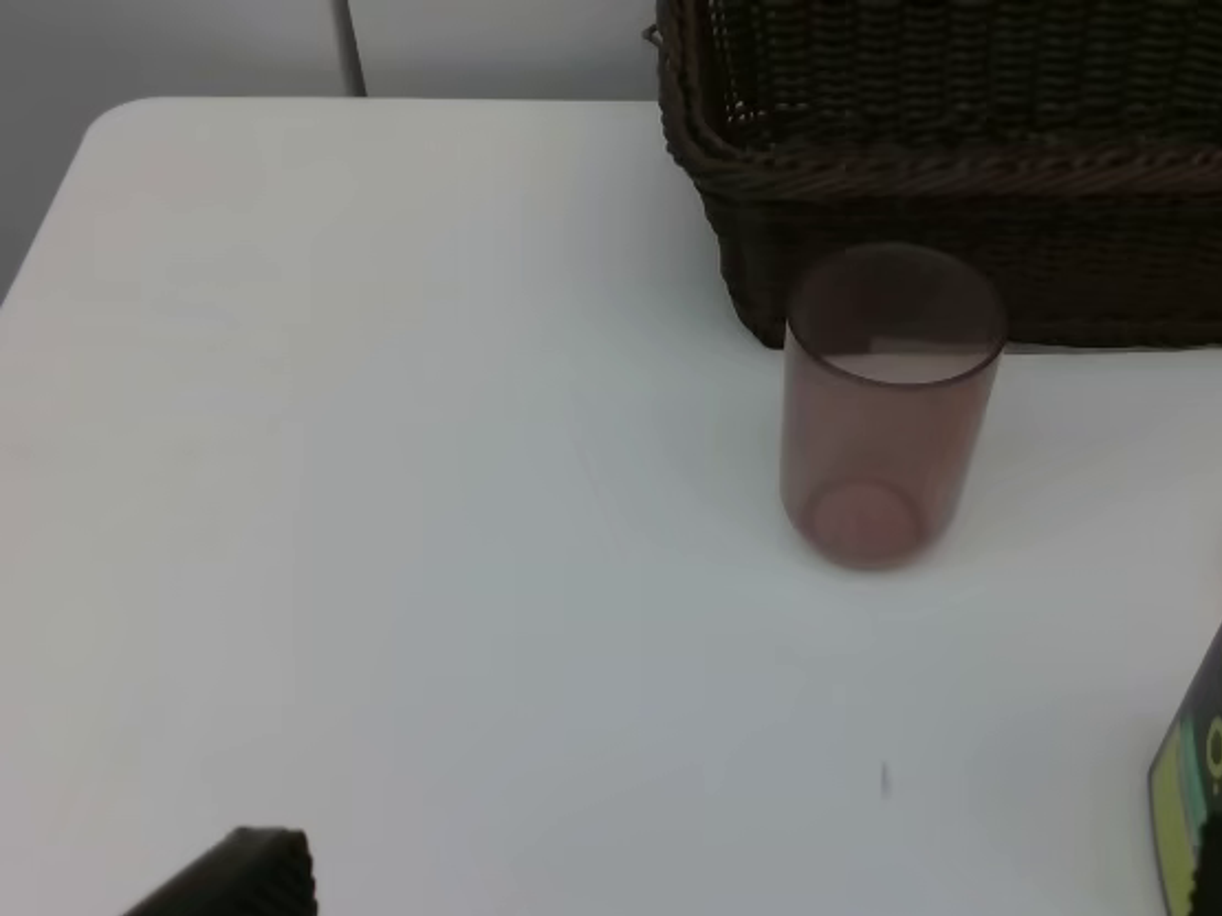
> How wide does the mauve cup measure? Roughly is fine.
about 0.06 metres
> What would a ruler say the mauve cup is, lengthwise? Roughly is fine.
about 0.11 metres
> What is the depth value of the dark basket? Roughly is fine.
about 0.46 metres
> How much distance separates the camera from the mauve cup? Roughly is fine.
about 0.40 metres
